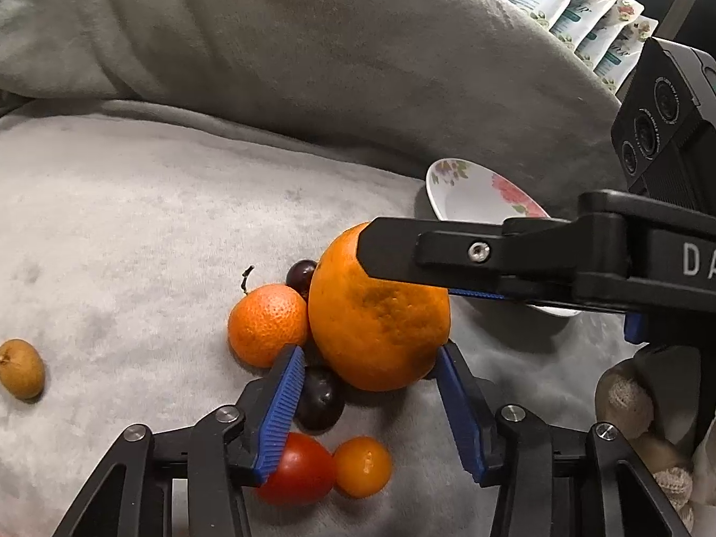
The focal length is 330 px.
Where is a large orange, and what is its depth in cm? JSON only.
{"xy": [381, 334], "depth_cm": 11.1}
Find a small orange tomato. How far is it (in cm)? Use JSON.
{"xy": [363, 461], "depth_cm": 10.8}
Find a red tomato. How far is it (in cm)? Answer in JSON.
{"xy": [304, 478], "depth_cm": 9.1}
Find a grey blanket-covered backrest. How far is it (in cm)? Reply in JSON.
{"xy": [345, 36], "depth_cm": 18.8}
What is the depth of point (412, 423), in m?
0.14
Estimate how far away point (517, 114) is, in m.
0.26
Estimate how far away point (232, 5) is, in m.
0.15
